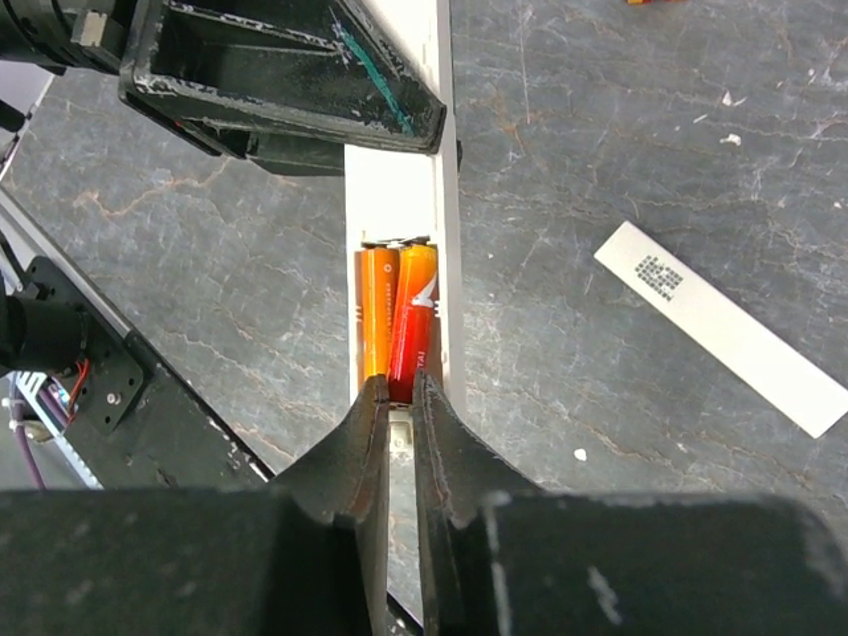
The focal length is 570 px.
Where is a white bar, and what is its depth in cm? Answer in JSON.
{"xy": [755, 354], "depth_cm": 30.9}
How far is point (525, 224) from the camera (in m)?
0.372
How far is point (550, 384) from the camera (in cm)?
35.2
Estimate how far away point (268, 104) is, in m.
0.155
